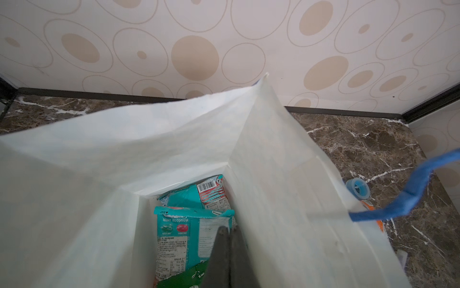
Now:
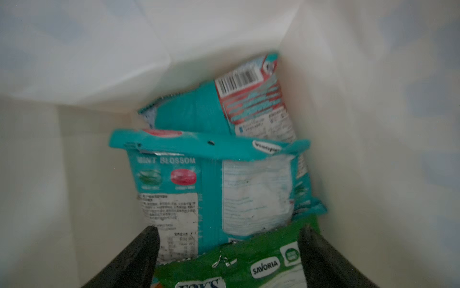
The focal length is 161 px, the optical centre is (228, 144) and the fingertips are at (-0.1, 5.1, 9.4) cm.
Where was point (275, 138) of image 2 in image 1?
[222, 210]
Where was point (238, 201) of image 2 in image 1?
[205, 238]
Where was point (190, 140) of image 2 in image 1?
[186, 210]
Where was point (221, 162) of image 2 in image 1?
[199, 219]
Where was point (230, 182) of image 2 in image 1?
[202, 229]
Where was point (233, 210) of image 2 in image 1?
[203, 242]
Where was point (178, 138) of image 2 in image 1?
[181, 209]
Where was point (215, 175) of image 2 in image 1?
[196, 226]
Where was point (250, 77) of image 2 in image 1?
[211, 184]
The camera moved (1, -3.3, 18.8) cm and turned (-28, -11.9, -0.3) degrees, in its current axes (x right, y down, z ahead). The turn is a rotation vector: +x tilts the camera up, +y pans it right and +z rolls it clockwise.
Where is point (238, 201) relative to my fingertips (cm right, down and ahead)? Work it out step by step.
Same point in image 1: (205, 238)
Lens distortion: small, but non-square pixels can throw off triangulation
Depth by eye ≈ 11.6 cm
Right of the camera ≈ 0.7 cm
Down from the camera ≈ 3.9 cm
From the fingertips = (right, down, depth) − fingertips = (0.7, 3.9, 11.6) − (-0.1, 5.1, 9.4) = (0.8, -1.2, 2.2) cm
Between the fingers? no
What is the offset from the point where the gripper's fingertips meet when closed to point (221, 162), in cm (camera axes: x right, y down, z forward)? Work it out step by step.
Same point in image 1: (199, 219)
Lens distortion: small, but non-square pixels can throw off triangulation
Depth by eye ≈ 11.3 cm
Right of the camera = (x − centre x) × depth ÷ focal length = (221 − 228) × 11.3 ÷ 161 = -0.5 cm
Down from the camera = (y − centre y) × depth ÷ focal length = (162 − 144) × 11.3 ÷ 161 = 1.3 cm
From the fingertips = (right, down, depth) − fingertips = (-0.5, 1.3, 11.3) − (-0.1, 5.1, 9.4) = (-0.4, -3.8, 1.9) cm
Between the fingers? no
